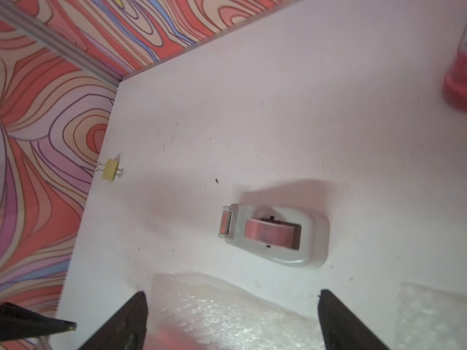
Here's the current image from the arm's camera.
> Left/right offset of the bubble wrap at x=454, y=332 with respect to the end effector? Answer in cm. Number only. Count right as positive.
+17.0
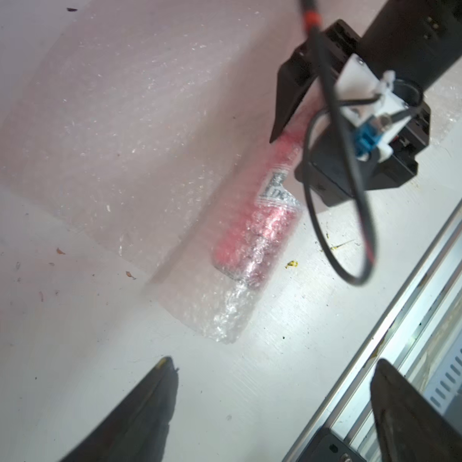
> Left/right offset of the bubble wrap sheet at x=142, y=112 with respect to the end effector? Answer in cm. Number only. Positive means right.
-12.4
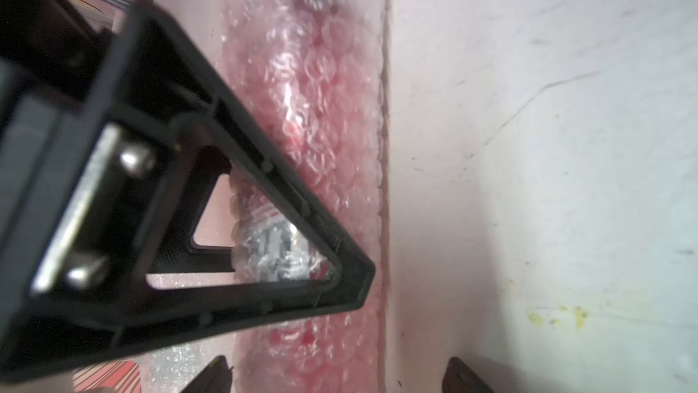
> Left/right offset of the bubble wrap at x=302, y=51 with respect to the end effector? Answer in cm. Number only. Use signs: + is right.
-1.0
